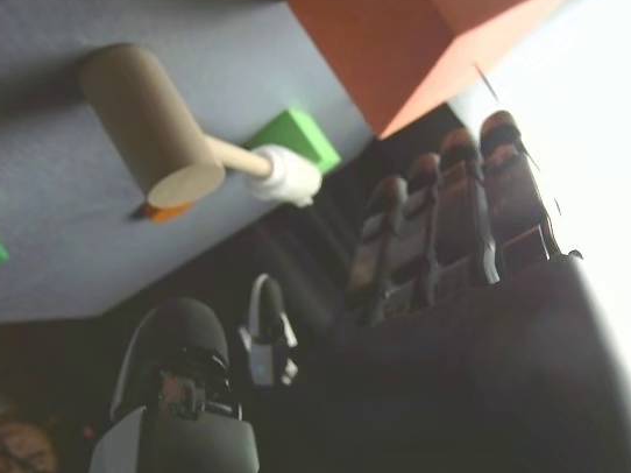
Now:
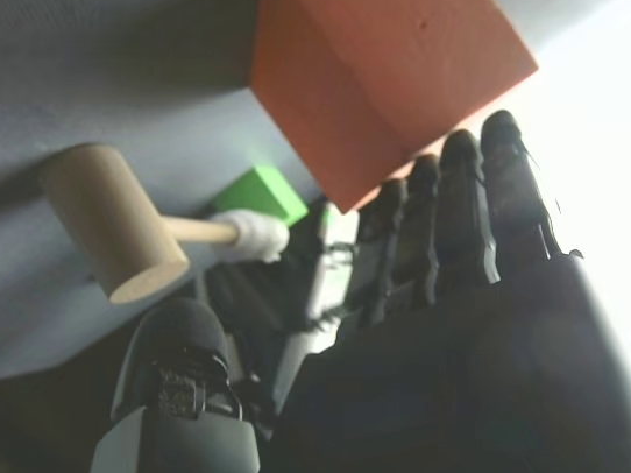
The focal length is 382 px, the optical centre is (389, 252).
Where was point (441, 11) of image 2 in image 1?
out of view
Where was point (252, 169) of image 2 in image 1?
[286, 111]
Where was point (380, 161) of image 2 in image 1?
[424, 58]
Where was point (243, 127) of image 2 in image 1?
[280, 54]
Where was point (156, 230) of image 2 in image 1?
[193, 135]
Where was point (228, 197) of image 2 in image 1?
[263, 140]
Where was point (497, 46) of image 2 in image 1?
out of view
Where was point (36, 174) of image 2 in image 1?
[78, 74]
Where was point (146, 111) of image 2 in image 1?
[184, 14]
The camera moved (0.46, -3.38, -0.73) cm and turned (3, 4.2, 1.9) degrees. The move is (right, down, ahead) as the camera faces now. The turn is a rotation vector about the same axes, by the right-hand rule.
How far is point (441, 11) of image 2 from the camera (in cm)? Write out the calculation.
Match in image 1: out of view, so can't triangulate
Estimated depth ≈ 18.5 cm
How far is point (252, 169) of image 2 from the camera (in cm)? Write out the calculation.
Match in image 1: (286, 111)
Lens distortion: small
Without the rotation = (286, 111) rotated by (-3, -4.2, -1.9) degrees = (253, 134)
Parallax in y = 134 - 169 = -35 px
Pixels from centre = 134 - 252 = -118 px
Depth = (focal length * move down - pixels from centre * move ahead) / parallax = (382 * (-3.38) - (-118) * (-0.73)) / (-35) = (-1291.16 - 86.14) / (-35) = -1377.3 / (-35) = 39.4 cm
